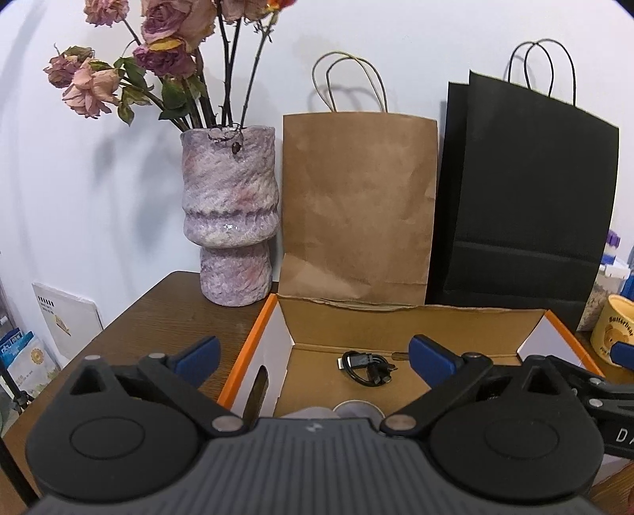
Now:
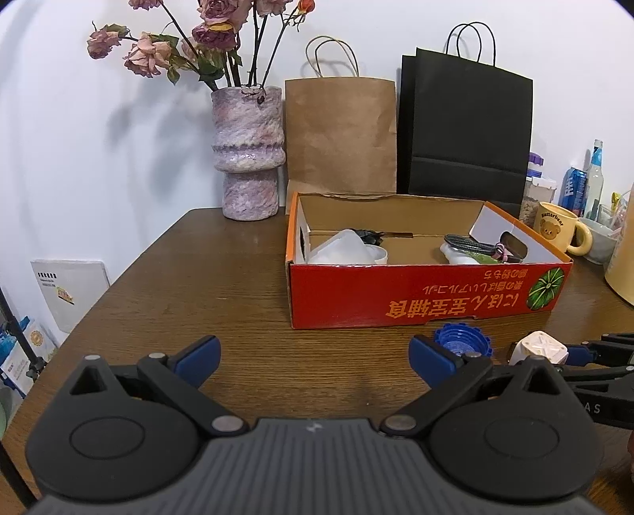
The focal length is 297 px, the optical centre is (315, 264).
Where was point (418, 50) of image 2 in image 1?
[472, 74]
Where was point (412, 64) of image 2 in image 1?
[462, 96]
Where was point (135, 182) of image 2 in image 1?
[119, 228]
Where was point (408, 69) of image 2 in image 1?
[457, 102]
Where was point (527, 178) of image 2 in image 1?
[600, 268]
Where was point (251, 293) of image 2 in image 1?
hidden
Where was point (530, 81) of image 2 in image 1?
[615, 130]
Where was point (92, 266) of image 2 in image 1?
[85, 305]
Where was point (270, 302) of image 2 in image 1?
hidden
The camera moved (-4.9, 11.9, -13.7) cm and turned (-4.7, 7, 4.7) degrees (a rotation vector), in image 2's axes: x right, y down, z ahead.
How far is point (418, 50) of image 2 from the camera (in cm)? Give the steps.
In image 1: (472, 74)
Lens distortion: too large to triangulate
Depth by eye ≈ 38.2 cm
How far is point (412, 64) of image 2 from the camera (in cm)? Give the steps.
In image 1: (462, 96)
Lens distortion: too large to triangulate
Depth by eye ≈ 42.0 cm
